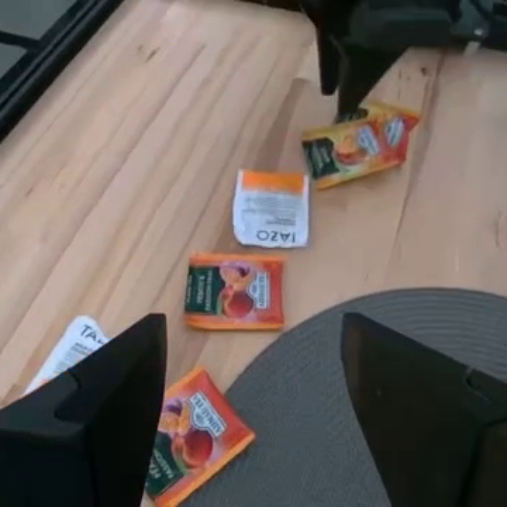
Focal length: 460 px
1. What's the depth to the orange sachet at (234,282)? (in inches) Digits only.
14.2
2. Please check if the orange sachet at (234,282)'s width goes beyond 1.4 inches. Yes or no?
yes
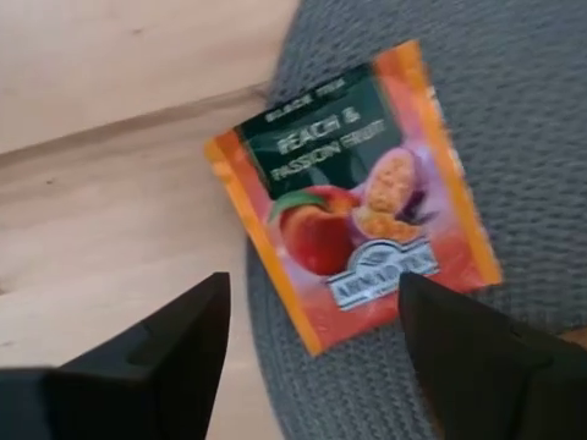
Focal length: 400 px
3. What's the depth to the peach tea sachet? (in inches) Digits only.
4.5
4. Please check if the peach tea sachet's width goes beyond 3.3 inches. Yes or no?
no
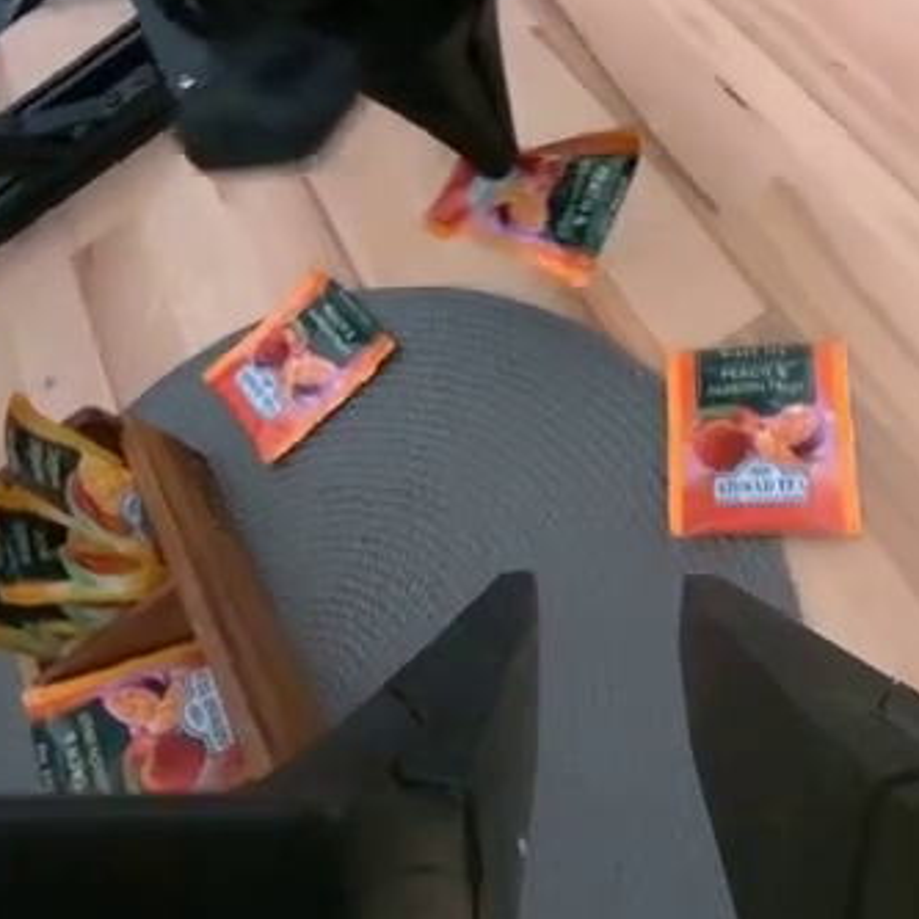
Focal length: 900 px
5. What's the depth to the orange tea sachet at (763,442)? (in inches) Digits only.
12.6
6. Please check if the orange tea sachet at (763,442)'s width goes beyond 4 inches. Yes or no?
no
